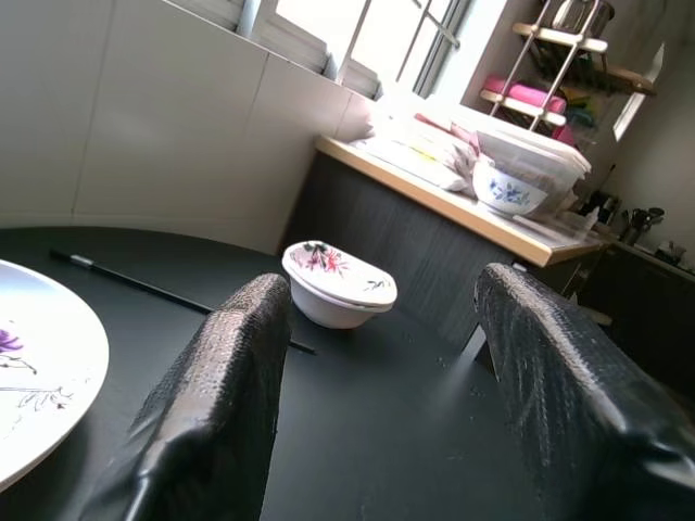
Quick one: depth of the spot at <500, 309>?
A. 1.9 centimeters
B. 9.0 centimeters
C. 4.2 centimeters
B
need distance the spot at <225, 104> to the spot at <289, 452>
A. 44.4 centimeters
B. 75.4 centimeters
A
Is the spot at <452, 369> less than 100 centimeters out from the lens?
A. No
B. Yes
B
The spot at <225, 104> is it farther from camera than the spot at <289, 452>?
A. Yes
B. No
A
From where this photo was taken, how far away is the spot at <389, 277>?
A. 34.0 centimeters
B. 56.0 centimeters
B
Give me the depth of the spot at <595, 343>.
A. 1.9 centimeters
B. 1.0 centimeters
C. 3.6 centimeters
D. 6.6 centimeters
D
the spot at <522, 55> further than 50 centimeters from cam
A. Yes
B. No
A
